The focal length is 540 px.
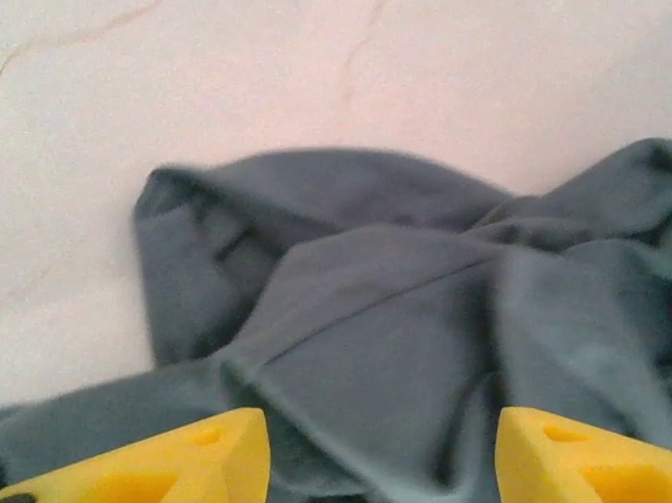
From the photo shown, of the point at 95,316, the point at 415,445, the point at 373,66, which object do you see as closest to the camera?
the point at 415,445

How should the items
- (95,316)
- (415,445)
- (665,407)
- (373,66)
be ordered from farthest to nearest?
(373,66) → (95,316) → (665,407) → (415,445)

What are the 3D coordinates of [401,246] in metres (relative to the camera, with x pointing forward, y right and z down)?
(0.196, 0.024, -0.002)

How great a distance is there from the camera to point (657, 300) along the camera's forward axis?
0.689 ft

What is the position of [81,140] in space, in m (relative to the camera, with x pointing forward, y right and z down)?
(0.248, -0.114, -0.050)

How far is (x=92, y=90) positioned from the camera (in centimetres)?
25.6

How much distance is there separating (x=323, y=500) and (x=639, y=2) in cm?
39.2

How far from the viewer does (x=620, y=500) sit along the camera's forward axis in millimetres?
71

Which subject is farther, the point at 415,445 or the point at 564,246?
the point at 564,246

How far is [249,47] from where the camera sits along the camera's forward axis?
281 mm

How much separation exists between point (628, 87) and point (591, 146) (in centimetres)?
6.2

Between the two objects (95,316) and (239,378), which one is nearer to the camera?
(239,378)

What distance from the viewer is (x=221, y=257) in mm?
238

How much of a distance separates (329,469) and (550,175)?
0.724 feet

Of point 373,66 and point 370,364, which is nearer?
point 370,364

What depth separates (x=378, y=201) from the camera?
0.875 feet

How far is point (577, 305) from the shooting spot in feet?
0.601

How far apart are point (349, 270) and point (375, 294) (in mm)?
13

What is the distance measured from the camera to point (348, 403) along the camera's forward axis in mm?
156

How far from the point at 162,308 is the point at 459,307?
4.61 inches

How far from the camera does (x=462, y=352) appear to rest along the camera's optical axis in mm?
179

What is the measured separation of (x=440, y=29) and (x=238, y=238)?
181 mm

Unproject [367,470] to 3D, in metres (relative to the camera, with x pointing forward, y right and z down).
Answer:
(0.149, 0.009, 0.060)
